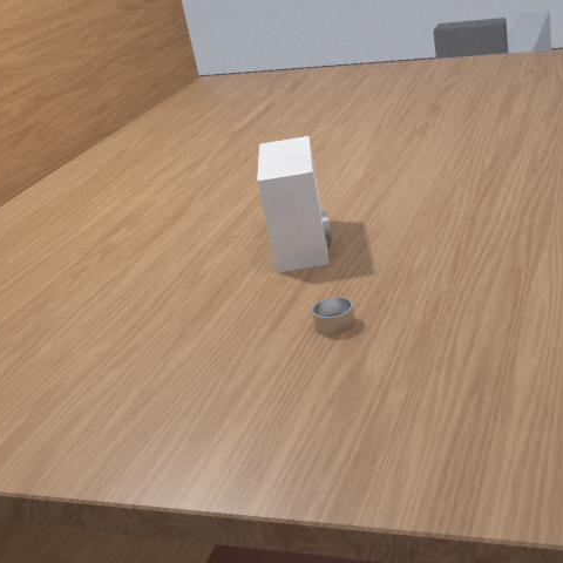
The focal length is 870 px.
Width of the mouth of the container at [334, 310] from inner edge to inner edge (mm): 34
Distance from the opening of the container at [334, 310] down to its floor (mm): 16
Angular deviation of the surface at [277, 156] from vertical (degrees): 90
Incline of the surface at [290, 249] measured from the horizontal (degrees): 90
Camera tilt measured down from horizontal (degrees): 26
